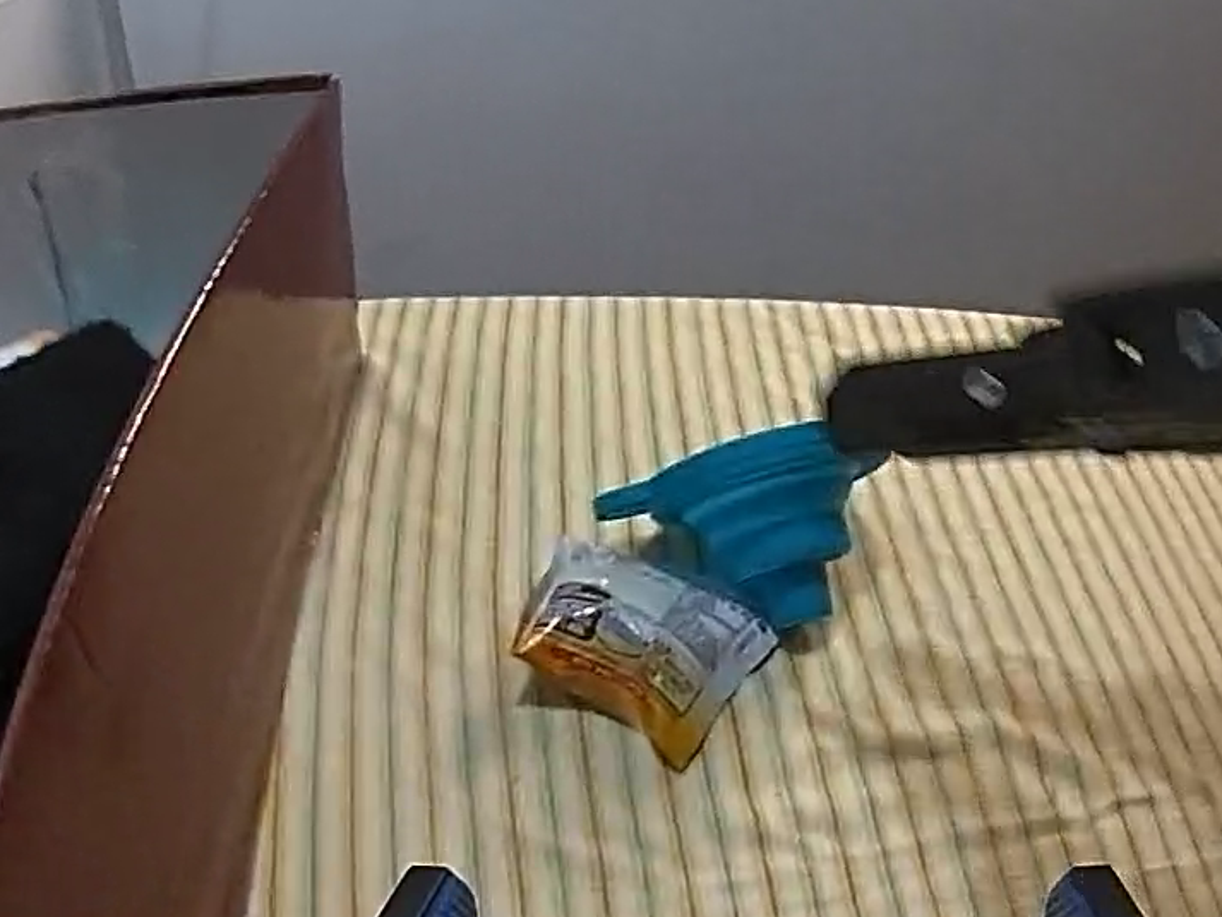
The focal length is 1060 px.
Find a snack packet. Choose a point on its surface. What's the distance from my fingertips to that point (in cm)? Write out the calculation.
Where the fingertips would meet: pixel (758, 884), depth ≈ 13.1 cm
Snack packet: pixel (614, 633), depth ≈ 24.3 cm
Forward = object depth - fingertip depth = 24.3 - 13.1 = 11.2 cm
Right of the fingertips ≈ -3.4 cm
Down from the fingertips ≈ -2.9 cm
Total distance = sqrt(forward^2 + right^2 + down^2) = sqrt(11.2^2 + (-3.4)^2 + (-2.9)^2) = 12.1 cm
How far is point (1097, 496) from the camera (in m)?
0.33
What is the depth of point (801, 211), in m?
0.73
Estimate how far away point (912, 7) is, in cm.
62.0
